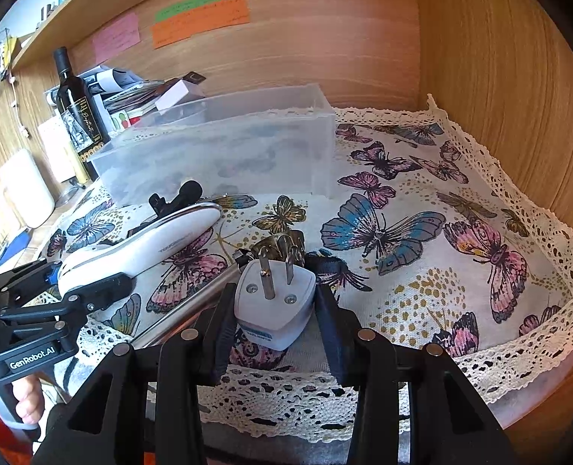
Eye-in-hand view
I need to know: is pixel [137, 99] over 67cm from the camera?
No
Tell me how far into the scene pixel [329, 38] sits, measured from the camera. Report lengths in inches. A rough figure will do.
12in
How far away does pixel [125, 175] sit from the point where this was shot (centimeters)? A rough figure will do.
19cm
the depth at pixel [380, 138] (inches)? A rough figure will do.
11in
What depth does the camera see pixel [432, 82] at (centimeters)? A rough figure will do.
27cm
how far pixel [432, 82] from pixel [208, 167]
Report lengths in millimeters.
385mm
